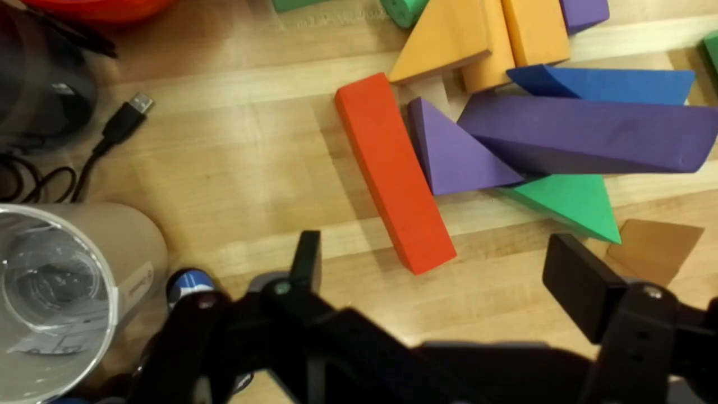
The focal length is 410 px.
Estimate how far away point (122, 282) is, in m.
0.21
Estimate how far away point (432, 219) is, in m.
0.30
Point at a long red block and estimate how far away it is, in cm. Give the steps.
Location: (365, 101)
Edges: (357, 82), (431, 268)
Apparent size = sqrt((431 - 357)**2 + (268 - 82)**2) = 200 px
Real size ~ 14.7 cm
Distance = focal length * real size / apparent size = 410 * 14.7 / 200 = 30.1 cm
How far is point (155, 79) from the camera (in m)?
0.31
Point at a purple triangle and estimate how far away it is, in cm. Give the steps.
Location: (462, 167)
Edges: (429, 186), (471, 135)
Apparent size = sqrt((471 - 429)**2 + (186 - 135)**2) = 66 px
Real size ~ 4.9 cm
Distance = focal length * real size / apparent size = 410 * 4.9 / 66 = 30.4 cm
